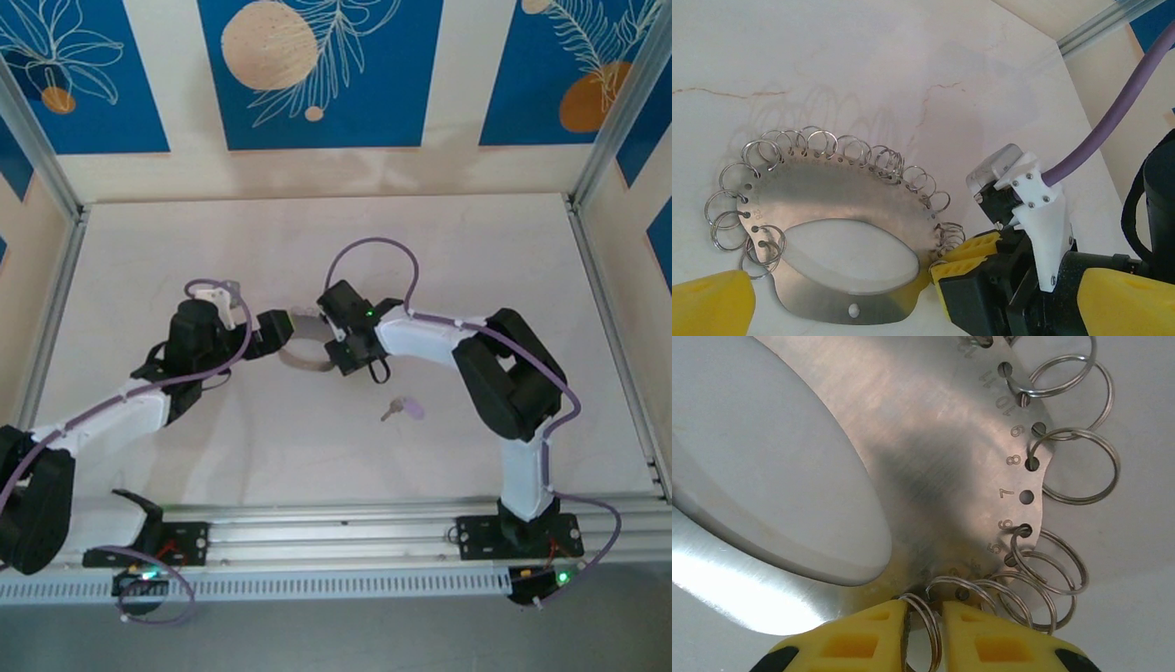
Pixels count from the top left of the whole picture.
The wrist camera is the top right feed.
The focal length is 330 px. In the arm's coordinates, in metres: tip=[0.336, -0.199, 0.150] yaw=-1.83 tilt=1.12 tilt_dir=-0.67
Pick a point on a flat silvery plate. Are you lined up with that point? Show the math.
Flat silvery plate: at (823, 199)
Where the gripper would land if it went straight down: (765, 319)
Gap right in the image ≈ 0.024 m
Gap up in the image ≈ 0.079 m
Image right, in the arm's axes = (cos(yaw), sin(yaw)) = (cos(-1.83), sin(-1.83)) = (-0.256, -0.967)
Image up, in the arm's axes = (-sin(yaw), cos(yaw)) = (0.967, -0.256)
Move = gap right * image right + gap up * image up = 0.024 * (-0.256, -0.967) + 0.079 * (0.967, -0.256) = (0.070, -0.043) m
Goal = tip + move = (0.336, -0.199) + (0.070, -0.043) = (0.406, -0.242) m
Distance to move = sqrt(0.070^2 + (-0.043)^2) = 0.082 m
Lined up (within 0.02 m)? 0.082 >= 0.02, so no
